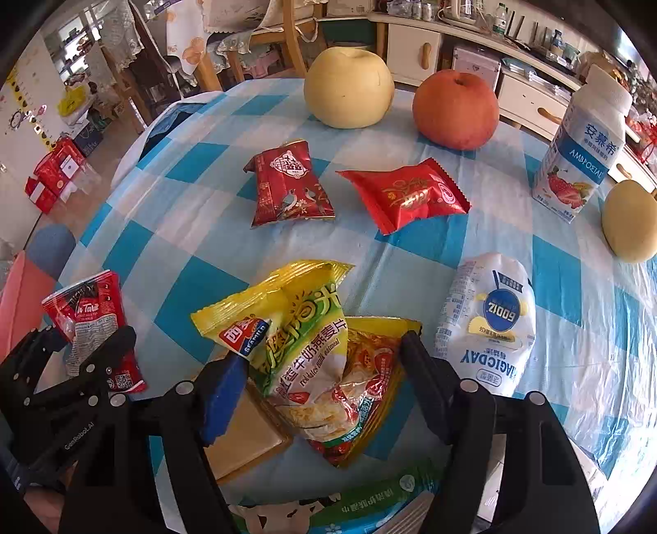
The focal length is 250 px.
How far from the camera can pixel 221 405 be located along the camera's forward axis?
73mm

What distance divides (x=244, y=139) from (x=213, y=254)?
132 mm

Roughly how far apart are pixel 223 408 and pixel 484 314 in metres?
0.122

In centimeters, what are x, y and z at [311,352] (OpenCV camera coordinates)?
(-0.7, 3.1, 9.4)

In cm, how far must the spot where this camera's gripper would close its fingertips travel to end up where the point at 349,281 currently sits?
3.5

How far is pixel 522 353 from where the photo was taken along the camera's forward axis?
0.094 meters

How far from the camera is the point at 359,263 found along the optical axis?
0.145 metres

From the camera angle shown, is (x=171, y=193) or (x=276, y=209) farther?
(x=171, y=193)

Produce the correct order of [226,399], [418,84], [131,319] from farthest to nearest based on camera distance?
[418,84] → [131,319] → [226,399]

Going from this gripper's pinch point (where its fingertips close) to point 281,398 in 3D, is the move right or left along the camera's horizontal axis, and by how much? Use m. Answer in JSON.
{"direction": "left", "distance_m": 0.021}

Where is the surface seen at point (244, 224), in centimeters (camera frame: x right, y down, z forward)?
(-5.9, -3.3, 16.6)

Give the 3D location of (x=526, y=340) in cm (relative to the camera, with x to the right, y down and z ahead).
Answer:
(10.3, 3.6, 9.9)

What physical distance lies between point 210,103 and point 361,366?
0.380 meters

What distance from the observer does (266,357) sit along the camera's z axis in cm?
9.7

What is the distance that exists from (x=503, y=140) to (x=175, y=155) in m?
0.357

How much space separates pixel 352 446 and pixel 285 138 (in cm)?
23.6

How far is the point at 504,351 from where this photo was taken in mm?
95

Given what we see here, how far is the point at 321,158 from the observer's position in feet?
0.618

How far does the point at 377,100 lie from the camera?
167mm

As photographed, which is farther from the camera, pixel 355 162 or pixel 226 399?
pixel 355 162

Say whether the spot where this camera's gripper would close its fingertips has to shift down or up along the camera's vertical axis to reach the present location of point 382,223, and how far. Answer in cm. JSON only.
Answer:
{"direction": "up", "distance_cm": 6.2}

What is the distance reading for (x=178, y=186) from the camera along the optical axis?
0.198m

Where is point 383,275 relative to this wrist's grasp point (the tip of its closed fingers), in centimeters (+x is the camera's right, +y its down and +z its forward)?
(2.9, -3.4, 1.1)

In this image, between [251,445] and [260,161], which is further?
[260,161]

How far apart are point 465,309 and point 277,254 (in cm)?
11.1

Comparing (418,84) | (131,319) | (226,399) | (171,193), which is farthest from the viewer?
(418,84)

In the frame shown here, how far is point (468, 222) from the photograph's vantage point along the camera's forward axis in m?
0.150
